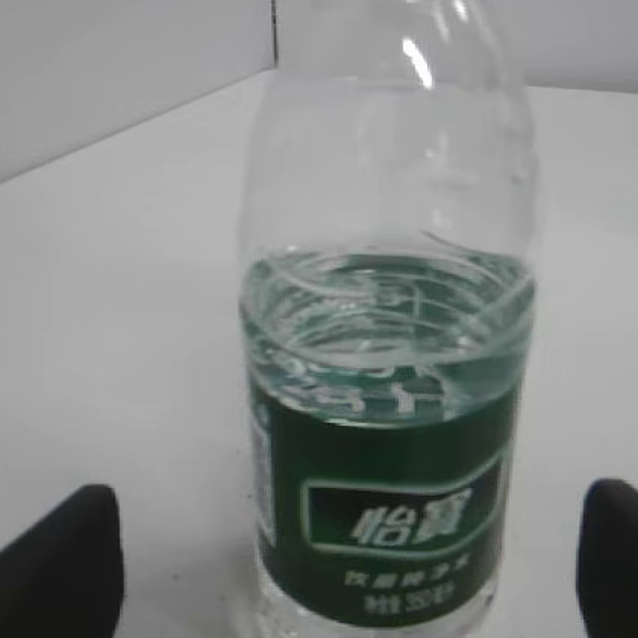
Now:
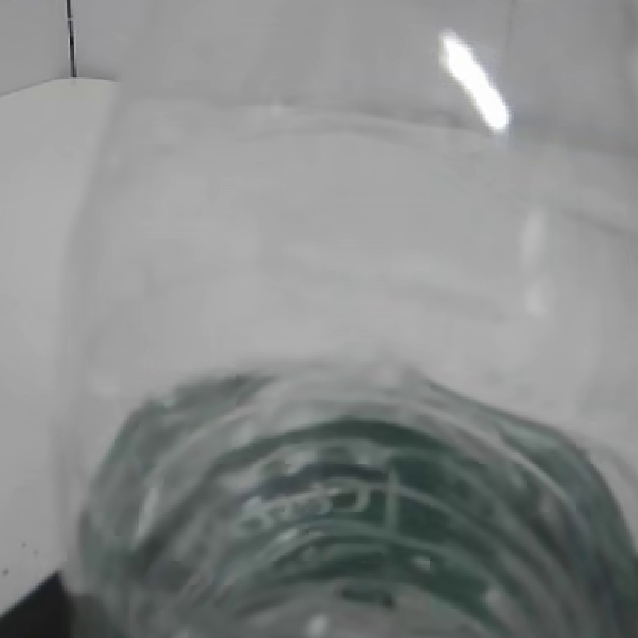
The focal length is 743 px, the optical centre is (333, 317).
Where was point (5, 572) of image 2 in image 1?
[229, 499]
